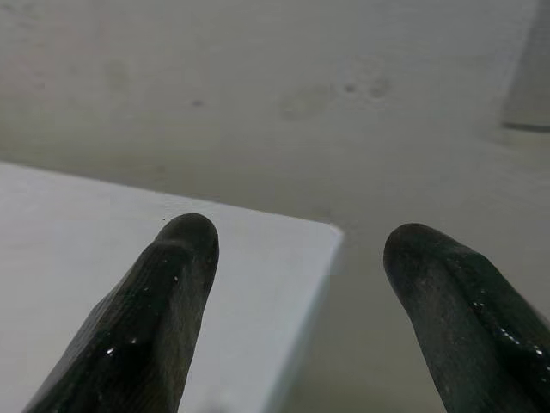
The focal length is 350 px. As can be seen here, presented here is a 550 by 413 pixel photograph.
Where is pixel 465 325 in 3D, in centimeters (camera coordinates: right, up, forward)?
(3.5, -2.3, 6.5)

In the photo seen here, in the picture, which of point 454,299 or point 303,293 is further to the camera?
point 303,293

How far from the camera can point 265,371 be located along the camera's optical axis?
226 mm

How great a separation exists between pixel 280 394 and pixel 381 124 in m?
0.37

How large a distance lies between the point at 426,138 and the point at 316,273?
0.25m

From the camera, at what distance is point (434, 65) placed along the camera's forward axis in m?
0.42

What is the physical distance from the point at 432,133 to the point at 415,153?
0.03m

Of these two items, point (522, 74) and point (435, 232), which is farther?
point (522, 74)

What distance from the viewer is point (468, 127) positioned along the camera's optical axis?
431mm

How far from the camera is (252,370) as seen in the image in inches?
8.91

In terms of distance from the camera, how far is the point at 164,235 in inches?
3.38

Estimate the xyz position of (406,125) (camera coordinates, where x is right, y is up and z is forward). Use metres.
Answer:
(0.167, 0.102, 0.459)

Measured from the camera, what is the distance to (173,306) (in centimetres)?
6.5

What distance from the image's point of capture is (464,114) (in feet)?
1.41

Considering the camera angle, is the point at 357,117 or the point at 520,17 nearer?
the point at 520,17

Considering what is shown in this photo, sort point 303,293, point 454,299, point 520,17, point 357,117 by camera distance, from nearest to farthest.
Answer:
point 454,299, point 303,293, point 520,17, point 357,117

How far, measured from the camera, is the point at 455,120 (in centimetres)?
43.4

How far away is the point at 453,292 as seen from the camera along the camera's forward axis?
0.228ft

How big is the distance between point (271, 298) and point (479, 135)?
1.082 feet

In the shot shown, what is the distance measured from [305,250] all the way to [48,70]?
768 millimetres

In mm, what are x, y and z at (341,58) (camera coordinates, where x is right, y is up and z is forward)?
(83, 190, 460)

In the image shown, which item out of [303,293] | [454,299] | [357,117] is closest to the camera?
[454,299]

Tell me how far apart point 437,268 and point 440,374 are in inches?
0.90
